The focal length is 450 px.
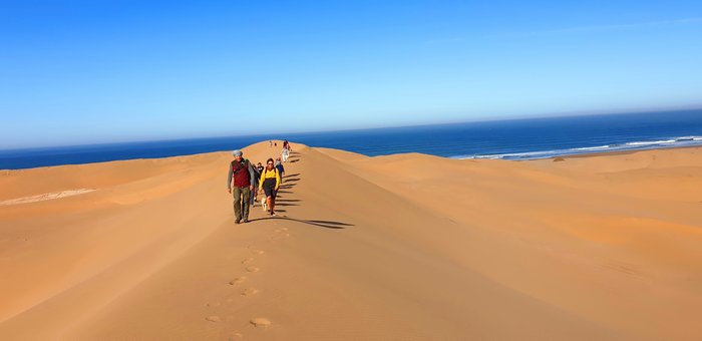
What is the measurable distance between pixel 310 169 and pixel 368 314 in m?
15.5

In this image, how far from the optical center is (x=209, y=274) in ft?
19.1

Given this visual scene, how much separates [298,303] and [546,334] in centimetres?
367

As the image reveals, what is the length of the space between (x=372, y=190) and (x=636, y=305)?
11.1 m

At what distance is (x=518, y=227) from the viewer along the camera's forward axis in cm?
1697

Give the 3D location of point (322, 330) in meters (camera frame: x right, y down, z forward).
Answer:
(-0.28, 1.59, 4.43)

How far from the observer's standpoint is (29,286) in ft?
35.4

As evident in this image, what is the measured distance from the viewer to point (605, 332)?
7.27m

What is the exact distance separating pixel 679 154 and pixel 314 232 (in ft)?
164

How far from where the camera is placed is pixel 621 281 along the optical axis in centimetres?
1114

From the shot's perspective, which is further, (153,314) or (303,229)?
(303,229)

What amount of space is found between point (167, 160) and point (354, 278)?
43.8 meters

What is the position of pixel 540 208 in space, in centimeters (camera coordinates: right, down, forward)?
(846, 168, 1992)

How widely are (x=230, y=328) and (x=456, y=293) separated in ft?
14.1

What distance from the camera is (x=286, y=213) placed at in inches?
460

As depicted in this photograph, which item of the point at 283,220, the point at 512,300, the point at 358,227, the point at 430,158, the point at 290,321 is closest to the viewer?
the point at 290,321

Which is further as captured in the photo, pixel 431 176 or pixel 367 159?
pixel 367 159

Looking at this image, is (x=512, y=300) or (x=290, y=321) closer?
(x=290, y=321)

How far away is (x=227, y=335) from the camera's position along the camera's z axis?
4020 mm

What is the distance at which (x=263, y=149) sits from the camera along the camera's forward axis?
106 feet

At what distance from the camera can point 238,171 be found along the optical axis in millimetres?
9180

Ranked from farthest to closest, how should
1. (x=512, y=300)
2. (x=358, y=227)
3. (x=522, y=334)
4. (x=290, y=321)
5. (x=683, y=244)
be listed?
(x=683, y=244), (x=358, y=227), (x=512, y=300), (x=522, y=334), (x=290, y=321)

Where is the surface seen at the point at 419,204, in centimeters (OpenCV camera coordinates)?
(303, 148, 1964)
